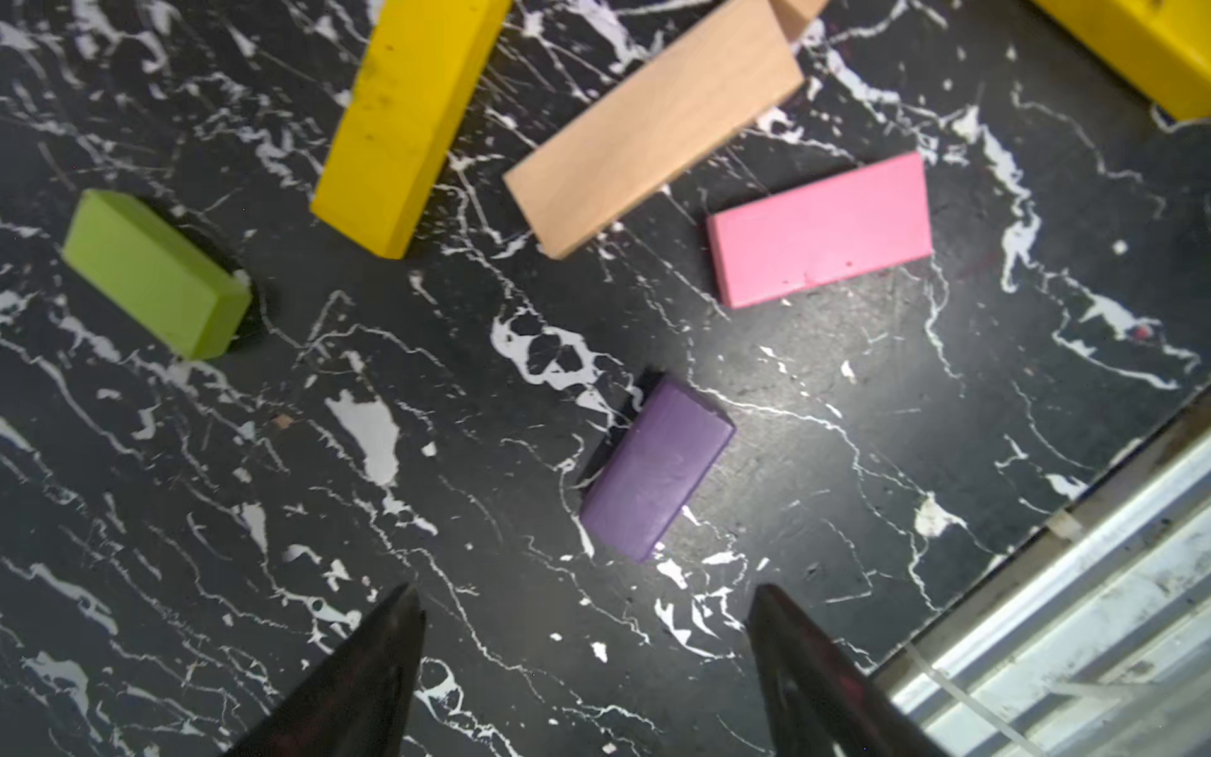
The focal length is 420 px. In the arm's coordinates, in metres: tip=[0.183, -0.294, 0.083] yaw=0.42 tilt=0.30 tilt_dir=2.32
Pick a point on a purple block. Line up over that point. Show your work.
Purple block: pixel (655, 468)
Going straight down, the gripper lands at: (610, 487)
Offset right in the image ≈ 0.016 m
Offset up in the image ≈ 0.008 m
Image right, in the arm's axes = (cos(yaw), sin(yaw)) = (cos(0.42), sin(0.42)) = (0.913, 0.408)
Image up, in the arm's axes = (-sin(yaw), cos(yaw)) = (-0.408, 0.913)
Move = offset right × image right + offset up × image up = 0.016 × (0.913, 0.408) + 0.008 × (-0.408, 0.913) = (0.011, 0.014) m
New position = tip + move = (0.183, -0.294) + (0.011, 0.014) = (0.194, -0.280) m
Distance to move = √(0.011² + 0.014²) = 0.018 m
Lined up to begin with (within 0.02 m)? 0.018 < 0.02, so yes
